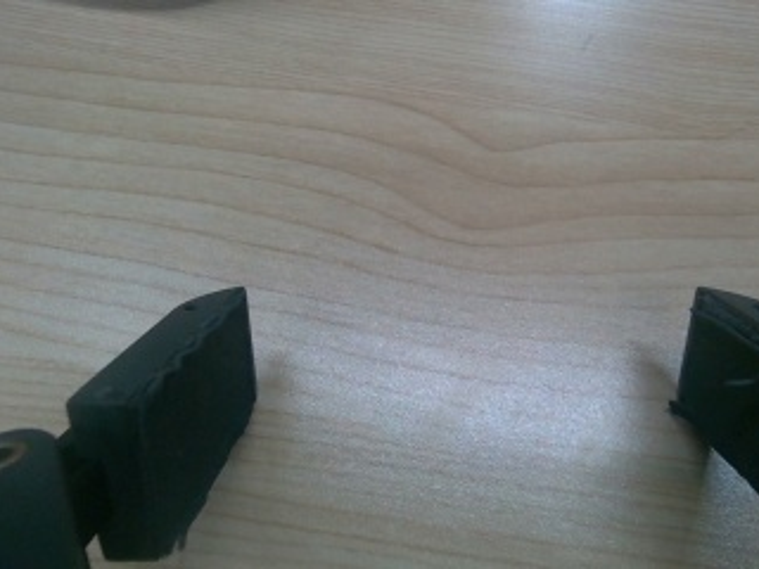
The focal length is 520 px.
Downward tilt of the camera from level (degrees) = 62
